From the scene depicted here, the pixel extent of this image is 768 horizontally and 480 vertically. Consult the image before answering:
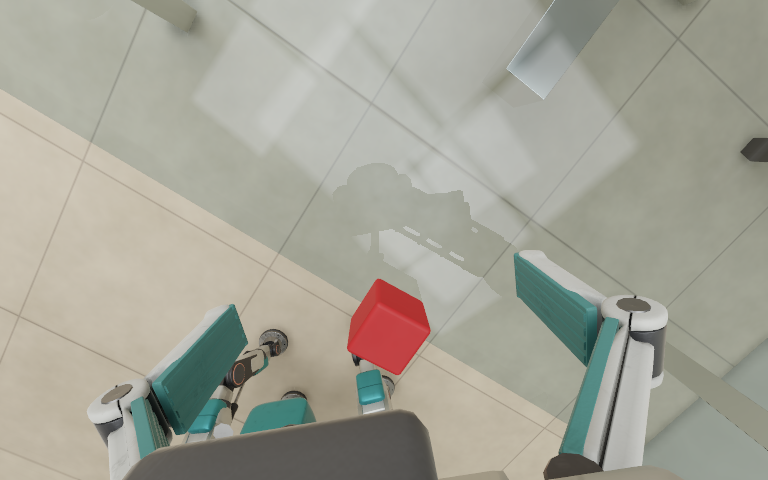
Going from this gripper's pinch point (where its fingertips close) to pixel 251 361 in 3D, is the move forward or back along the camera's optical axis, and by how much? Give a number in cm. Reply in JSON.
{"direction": "forward", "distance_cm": 73.6}

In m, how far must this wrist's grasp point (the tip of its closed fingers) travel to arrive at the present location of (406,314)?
0.038

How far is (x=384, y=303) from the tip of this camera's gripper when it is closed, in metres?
0.028

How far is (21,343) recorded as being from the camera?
1.105 meters

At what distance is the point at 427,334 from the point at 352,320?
5.7 centimetres

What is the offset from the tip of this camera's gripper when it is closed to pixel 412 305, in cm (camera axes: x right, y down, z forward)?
(2.3, 1.3, 4.9)

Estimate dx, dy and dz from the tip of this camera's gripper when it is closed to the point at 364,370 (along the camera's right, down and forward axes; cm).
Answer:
(-4.2, 27.8, 60.0)

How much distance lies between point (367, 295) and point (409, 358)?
0.165ft

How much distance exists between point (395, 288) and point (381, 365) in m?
0.052

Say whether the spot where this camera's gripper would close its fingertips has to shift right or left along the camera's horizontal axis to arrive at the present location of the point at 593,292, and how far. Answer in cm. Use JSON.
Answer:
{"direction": "right", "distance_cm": 7.9}

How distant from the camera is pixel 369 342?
0.201 meters

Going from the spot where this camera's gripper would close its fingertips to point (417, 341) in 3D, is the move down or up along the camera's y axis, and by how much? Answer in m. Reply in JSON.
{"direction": "down", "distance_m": 0.032}

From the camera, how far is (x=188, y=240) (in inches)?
39.95

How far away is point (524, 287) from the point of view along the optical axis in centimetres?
15.6

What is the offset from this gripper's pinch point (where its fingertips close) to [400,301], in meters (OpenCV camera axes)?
(0.015, 0.010, 0.043)

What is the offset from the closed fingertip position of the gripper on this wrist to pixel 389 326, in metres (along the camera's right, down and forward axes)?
(0.007, 0.022, 0.028)

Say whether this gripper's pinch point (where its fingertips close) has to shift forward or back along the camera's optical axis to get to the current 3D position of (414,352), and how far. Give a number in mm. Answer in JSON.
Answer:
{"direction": "forward", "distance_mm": 34}

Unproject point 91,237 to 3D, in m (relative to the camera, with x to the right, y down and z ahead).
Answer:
(-0.903, -0.008, 1.005)

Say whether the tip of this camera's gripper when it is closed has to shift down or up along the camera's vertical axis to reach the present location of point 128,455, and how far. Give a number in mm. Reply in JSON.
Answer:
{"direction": "down", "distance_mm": 26}

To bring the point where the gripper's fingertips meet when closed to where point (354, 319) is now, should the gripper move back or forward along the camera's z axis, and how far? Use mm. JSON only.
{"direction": "forward", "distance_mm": 55}
